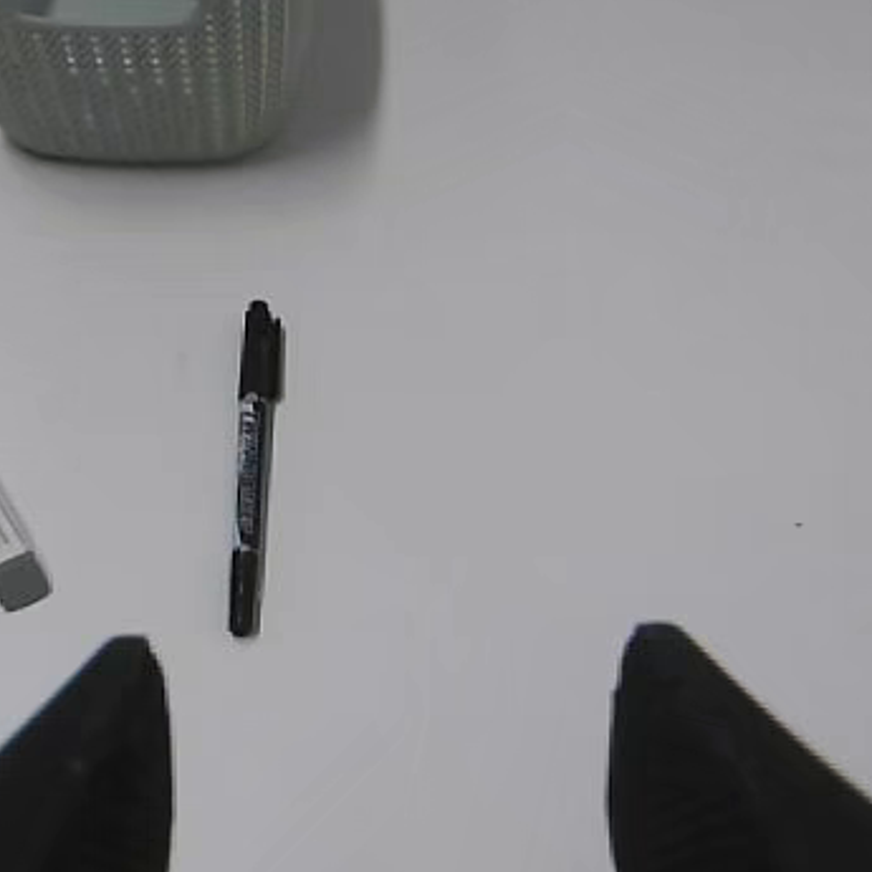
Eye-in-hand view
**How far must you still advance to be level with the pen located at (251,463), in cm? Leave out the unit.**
27.4

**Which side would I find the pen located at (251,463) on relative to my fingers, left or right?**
left

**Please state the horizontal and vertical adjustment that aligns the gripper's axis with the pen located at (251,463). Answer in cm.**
4.4 to the left; 9.5 down

